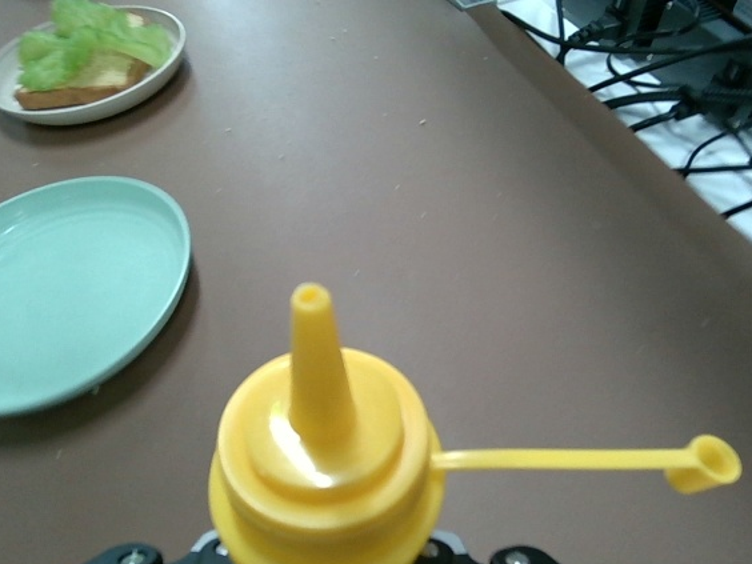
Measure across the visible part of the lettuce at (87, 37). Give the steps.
Actual size: about 13.3 cm
Endpoints: (19, 51), (153, 24)
Size in pixels = sqrt((153 - 19)^2 + (51 - 24)^2) = 137 px
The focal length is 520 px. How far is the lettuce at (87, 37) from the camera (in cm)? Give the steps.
Distance = focal length * actual size / size in pixels = 520 * 13.3 / 137 = 50.5 cm
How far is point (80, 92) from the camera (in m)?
0.488
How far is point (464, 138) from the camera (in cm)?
43.1
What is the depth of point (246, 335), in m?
0.335
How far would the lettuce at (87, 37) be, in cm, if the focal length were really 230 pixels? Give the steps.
Distance = focal length * actual size / size in pixels = 230 * 13.3 / 137 = 22.3 cm
